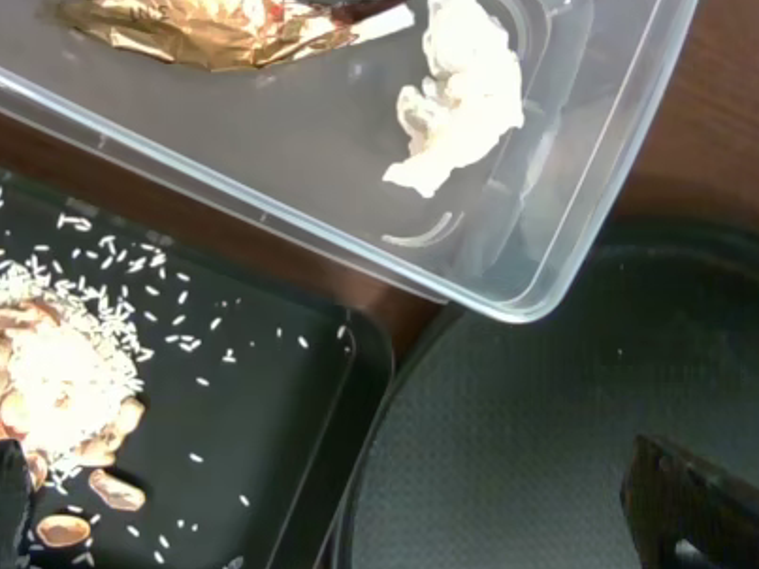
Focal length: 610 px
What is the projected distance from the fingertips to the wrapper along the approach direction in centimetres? Roughly 22 cm.
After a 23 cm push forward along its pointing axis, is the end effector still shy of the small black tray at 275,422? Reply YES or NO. NO.
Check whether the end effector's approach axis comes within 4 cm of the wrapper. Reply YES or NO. NO.
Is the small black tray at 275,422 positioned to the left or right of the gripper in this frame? The small black tray at 275,422? left.
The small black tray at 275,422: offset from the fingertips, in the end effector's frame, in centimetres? It's 3 cm to the left, 14 cm down and 17 cm forward in the gripper's frame.
